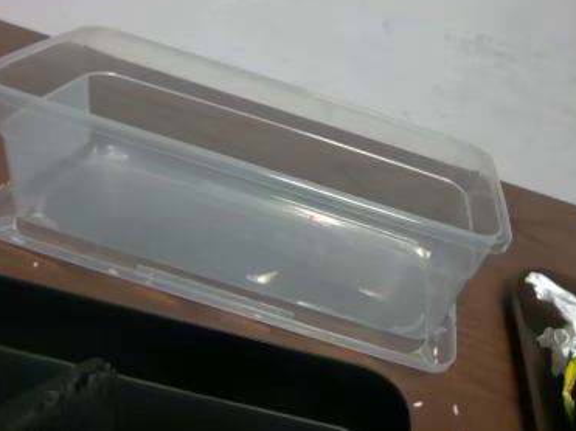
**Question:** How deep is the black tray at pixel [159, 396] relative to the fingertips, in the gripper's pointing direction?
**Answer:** 11.9 cm

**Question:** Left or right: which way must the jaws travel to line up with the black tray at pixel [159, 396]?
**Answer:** left

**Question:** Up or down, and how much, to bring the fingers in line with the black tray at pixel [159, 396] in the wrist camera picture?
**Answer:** 12.6 cm down

